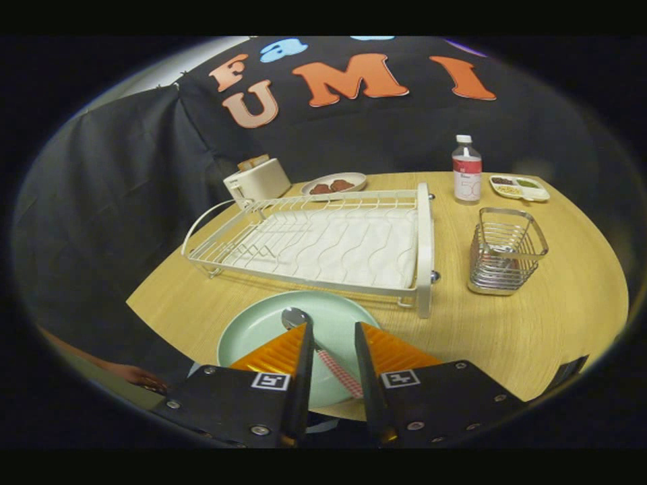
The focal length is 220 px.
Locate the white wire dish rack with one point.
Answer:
[325,242]

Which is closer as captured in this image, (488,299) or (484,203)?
(488,299)

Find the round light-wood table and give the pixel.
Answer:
(561, 316)

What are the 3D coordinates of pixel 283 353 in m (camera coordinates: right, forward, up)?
(-0.021, 0.100, -0.066)

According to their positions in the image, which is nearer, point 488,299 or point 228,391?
point 228,391

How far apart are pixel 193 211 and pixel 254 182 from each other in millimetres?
591

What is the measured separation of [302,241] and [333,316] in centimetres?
22.3

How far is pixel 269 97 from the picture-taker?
0.643 metres

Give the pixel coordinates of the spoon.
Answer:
(318, 343)

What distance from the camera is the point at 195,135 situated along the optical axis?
811 mm

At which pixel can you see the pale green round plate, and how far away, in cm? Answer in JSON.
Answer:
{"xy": [257, 330], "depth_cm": 28.4}

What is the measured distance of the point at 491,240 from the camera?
307mm

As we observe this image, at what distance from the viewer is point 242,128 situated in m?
0.780

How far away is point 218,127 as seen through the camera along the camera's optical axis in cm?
80.0

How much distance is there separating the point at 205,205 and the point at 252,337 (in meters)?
0.940

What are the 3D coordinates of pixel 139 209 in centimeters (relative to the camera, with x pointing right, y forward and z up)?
(-81.2, 71.8, 17.8)

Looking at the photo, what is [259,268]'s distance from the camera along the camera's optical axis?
424mm

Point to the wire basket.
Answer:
(503, 252)

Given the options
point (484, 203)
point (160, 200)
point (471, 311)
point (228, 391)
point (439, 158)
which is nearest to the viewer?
point (228, 391)

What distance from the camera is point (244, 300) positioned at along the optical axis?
0.374 meters

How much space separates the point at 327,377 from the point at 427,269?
170mm

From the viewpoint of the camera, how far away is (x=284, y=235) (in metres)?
0.494

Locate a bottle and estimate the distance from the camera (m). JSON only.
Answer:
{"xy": [466, 170], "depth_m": 0.346}
